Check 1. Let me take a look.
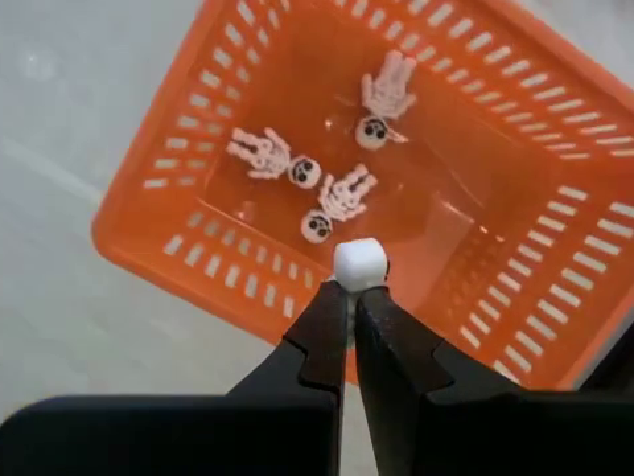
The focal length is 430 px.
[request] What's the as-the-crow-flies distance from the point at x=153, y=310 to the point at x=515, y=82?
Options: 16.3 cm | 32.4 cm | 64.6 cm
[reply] 16.3 cm
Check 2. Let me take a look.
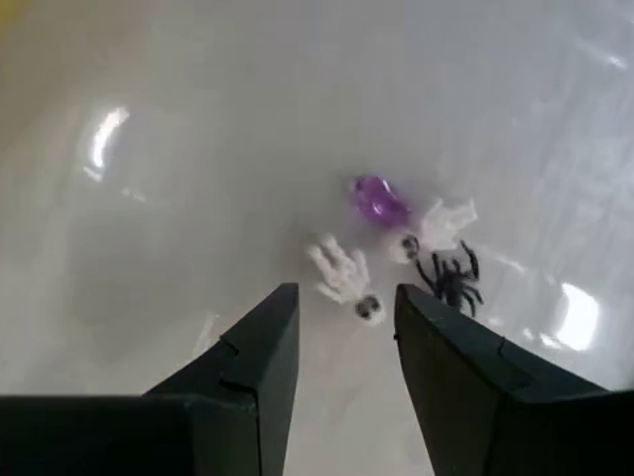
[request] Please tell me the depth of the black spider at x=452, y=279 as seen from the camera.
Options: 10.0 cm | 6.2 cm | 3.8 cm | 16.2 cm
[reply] 16.2 cm
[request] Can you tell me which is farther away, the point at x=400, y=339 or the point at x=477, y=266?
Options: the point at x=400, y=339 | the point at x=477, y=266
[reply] the point at x=477, y=266
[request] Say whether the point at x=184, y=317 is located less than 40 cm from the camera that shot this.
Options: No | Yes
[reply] Yes
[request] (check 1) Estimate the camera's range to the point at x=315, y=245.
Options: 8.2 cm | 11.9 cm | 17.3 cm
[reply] 17.3 cm
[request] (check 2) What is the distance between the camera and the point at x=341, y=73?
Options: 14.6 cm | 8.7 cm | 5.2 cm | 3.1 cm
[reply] 14.6 cm
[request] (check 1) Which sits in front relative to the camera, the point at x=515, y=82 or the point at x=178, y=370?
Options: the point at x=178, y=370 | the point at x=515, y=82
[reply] the point at x=515, y=82
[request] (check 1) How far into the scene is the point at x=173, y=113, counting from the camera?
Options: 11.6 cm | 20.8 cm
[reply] 11.6 cm
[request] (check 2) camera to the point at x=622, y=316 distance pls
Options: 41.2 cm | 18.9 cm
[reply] 18.9 cm
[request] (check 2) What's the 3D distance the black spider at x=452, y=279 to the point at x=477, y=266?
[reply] 1.2 cm.
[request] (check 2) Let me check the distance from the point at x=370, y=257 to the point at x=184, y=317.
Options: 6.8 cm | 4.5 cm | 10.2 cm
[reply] 6.8 cm
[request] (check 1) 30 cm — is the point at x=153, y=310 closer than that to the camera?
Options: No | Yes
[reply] Yes
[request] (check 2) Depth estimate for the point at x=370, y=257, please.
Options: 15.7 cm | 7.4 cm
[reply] 15.7 cm
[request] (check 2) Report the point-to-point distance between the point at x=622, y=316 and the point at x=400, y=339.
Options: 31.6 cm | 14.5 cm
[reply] 14.5 cm
